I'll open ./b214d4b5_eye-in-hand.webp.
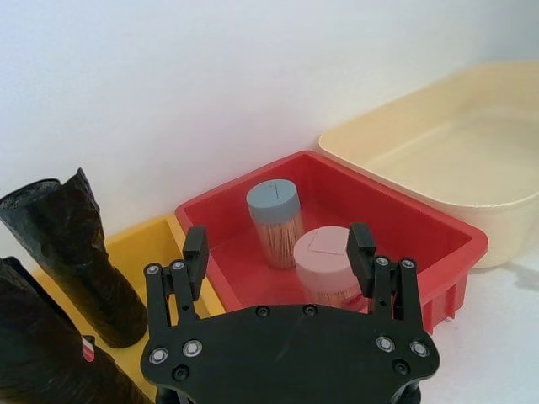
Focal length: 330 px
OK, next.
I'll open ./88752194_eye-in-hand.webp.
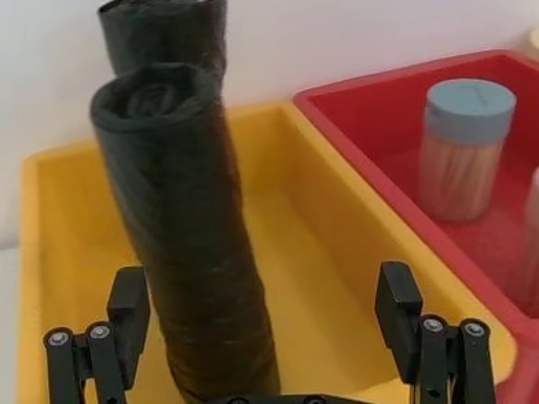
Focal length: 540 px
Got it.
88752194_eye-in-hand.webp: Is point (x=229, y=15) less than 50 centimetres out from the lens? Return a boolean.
true
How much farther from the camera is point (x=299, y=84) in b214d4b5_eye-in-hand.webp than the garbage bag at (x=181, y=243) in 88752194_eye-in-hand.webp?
21.2 centimetres
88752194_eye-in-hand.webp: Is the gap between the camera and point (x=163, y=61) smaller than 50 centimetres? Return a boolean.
true
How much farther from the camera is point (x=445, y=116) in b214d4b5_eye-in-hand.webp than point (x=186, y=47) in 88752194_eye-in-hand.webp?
25.3 centimetres
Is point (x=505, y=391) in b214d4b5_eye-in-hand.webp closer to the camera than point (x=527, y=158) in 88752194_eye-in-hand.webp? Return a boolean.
true
